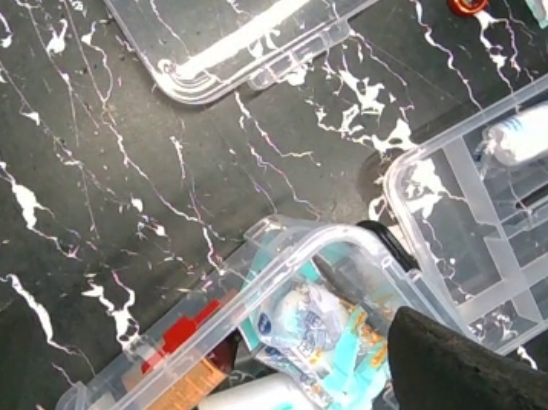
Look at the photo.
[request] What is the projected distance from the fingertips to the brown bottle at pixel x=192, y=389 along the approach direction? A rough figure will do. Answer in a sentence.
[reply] Counting only the direction the gripper points, the brown bottle at pixel x=192, y=389 is ahead of the jaw tips by 8 cm.
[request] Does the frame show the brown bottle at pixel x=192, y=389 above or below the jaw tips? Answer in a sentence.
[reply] In the frame, the brown bottle at pixel x=192, y=389 is below the jaw tips.
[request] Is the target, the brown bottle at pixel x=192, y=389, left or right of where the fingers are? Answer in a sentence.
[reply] With respect to the fingers, the brown bottle at pixel x=192, y=389 is located on the left.
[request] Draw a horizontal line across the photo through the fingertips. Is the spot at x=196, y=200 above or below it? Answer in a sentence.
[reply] In the photo, the spot at x=196, y=200 is above the fingertips.
